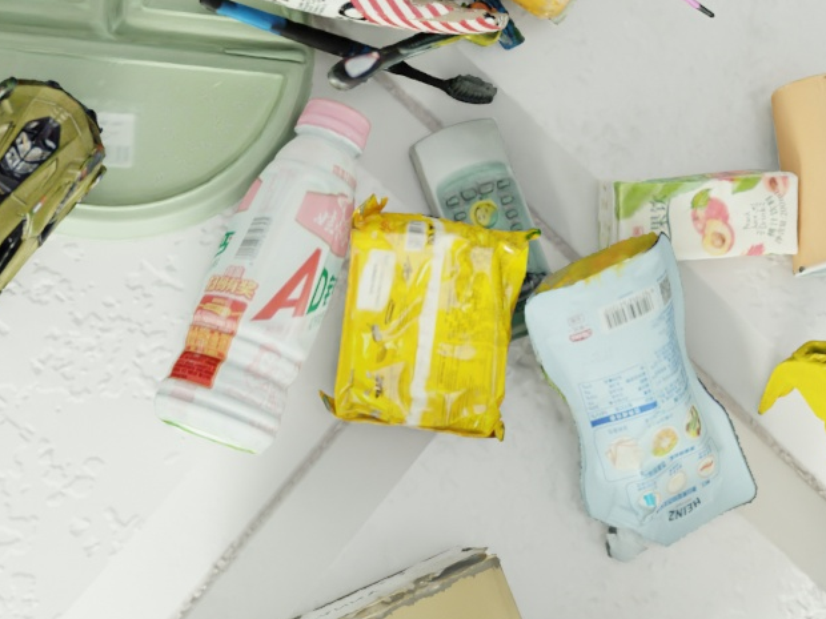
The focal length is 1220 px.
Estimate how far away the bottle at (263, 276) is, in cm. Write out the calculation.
Opposite edges: (348, 105), (207, 437)
Real span: about 20.0 cm
Span in the image = sqrt((348 - 207)^2 + (437 - 105)^2) = 361 px
Distance = focal length * real span / span in the image = 1220 * 20.0 / 361 = 67.6 cm
